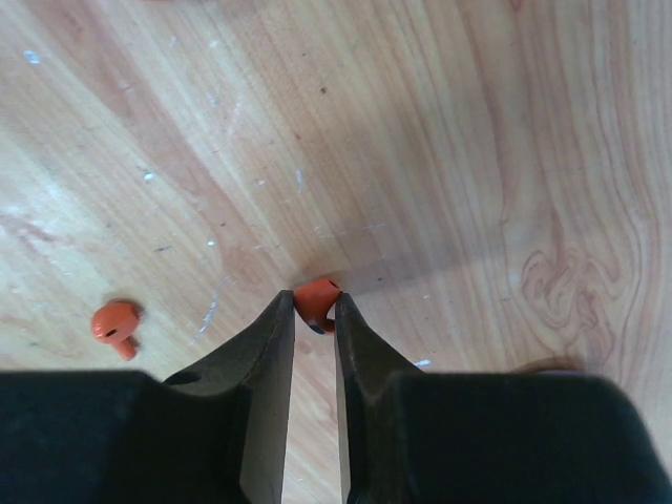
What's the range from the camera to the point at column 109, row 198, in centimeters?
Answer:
12.9 cm
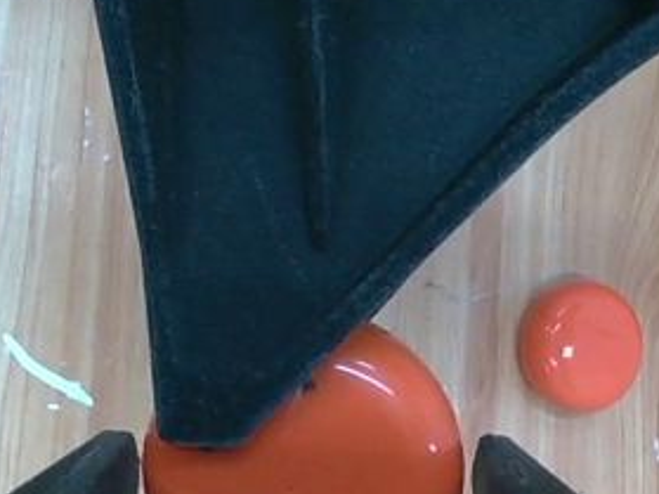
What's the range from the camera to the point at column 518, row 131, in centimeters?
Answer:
10.6 cm
